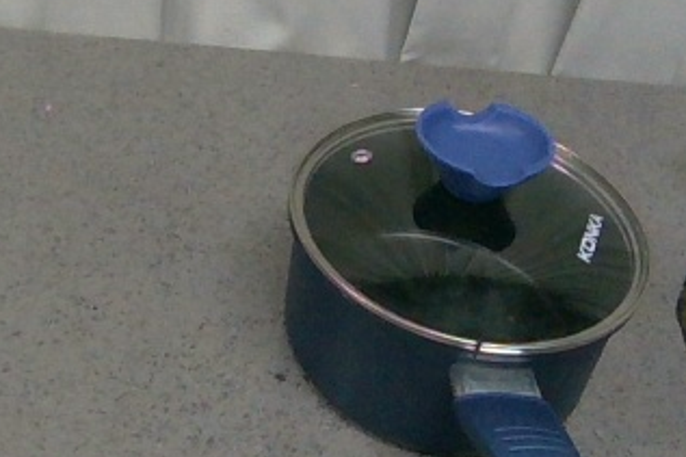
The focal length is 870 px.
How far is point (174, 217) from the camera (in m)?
0.54
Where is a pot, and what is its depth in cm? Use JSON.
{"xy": [453, 354], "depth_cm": 35.4}
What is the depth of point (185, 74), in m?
0.69
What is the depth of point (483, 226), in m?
0.42
